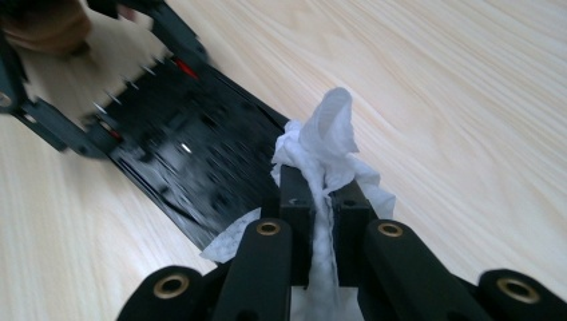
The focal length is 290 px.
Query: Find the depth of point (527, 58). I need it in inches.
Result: Estimated at 7.4 inches.
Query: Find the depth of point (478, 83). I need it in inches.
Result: Estimated at 7.1 inches.
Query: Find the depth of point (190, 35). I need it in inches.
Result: Estimated at 6.3 inches.
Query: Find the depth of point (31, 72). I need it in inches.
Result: Estimated at 8.3 inches.
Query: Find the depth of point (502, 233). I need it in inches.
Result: Estimated at 5.3 inches.
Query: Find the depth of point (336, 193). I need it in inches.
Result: Estimated at 3.3 inches.
